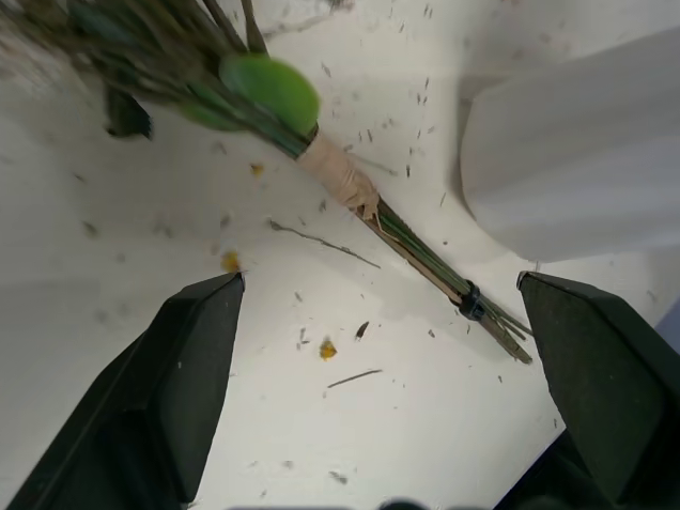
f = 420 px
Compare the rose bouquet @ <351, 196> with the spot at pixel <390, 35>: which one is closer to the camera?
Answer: the rose bouquet @ <351, 196>
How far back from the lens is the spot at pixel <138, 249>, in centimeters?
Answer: around 12.9 cm
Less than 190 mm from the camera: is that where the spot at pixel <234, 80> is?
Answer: yes
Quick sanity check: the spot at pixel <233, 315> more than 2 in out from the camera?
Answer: yes
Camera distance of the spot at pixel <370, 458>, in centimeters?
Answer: around 16.3 cm
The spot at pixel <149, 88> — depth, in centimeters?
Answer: around 10.4 cm
